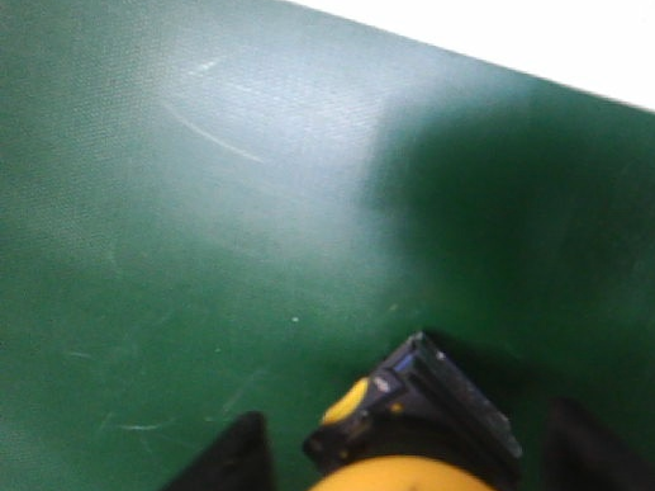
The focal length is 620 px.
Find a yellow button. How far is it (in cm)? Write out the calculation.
Pixel: (342, 407)
Opposite edges: (325, 424), (367, 385)
Apparent span = √((367 − 325)² + (424 − 385)²) = 57 px
Physical span ≈ 1.1 cm
Distance from the camera = focal length × physical span / apparent span = 620 × 1.1 / 57 = 12.0 cm
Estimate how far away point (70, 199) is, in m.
0.155
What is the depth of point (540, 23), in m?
0.138
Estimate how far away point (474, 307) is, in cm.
15.0
